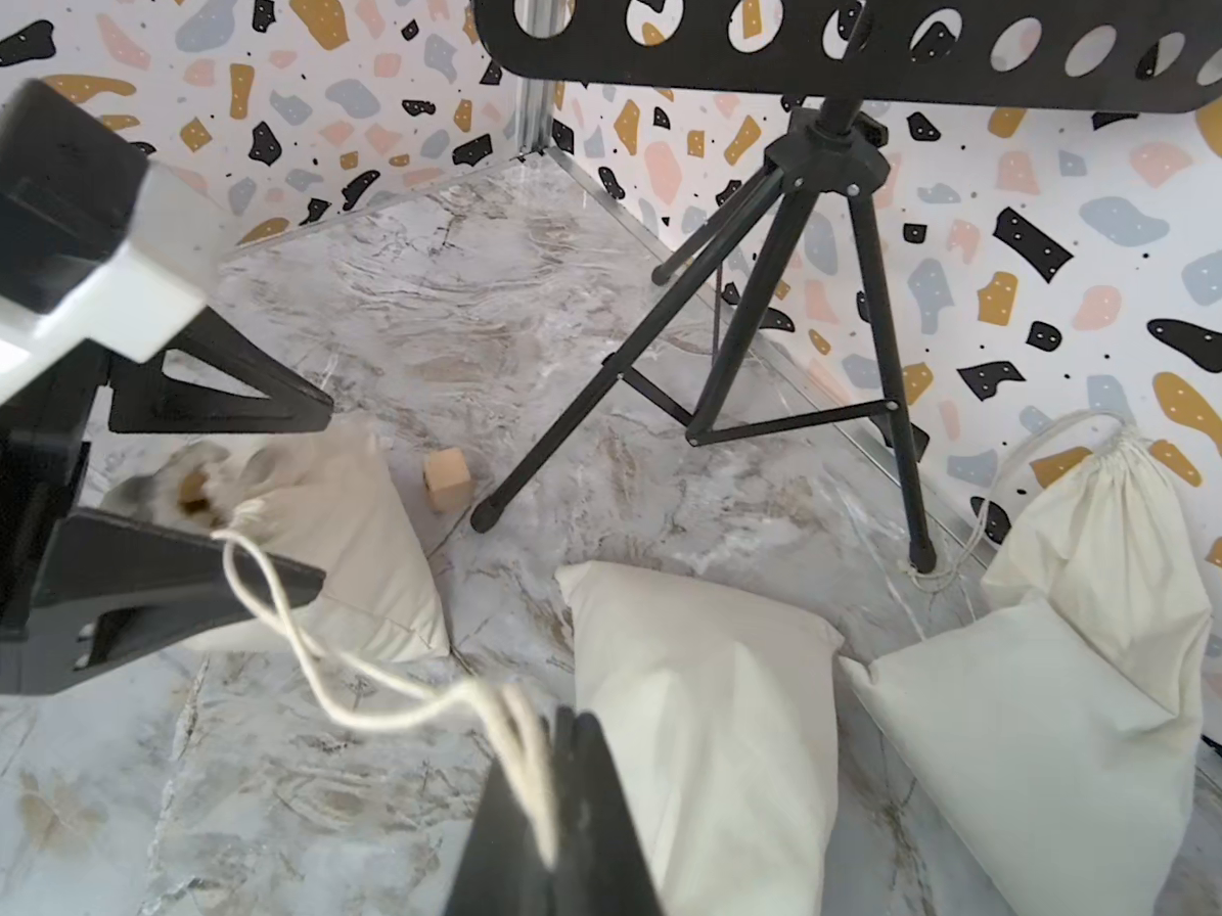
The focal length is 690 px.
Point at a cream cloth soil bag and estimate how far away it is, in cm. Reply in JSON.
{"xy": [1043, 711], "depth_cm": 37.5}
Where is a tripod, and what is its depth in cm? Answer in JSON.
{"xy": [825, 156], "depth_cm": 36.2}
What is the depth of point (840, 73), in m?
0.292
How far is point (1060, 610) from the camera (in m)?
0.449
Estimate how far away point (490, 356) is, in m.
0.614
